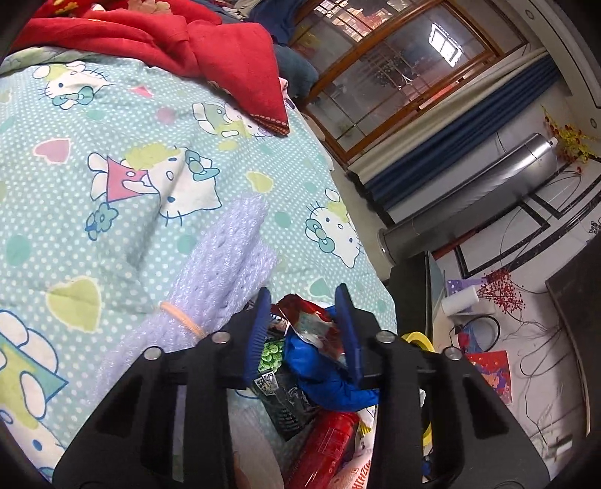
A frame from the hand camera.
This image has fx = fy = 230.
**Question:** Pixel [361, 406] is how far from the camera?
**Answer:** 10 centimeters.

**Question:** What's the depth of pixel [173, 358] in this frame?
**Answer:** 7 centimeters.

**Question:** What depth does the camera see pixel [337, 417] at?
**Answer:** 13 centimeters.

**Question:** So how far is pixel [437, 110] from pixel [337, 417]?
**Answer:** 203 centimeters.

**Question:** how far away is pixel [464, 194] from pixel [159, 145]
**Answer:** 189 centimeters.

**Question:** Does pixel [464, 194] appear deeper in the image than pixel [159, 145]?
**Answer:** Yes.

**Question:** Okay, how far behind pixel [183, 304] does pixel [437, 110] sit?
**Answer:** 129 centimeters.

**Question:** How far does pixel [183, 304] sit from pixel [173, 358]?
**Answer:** 5 centimeters.

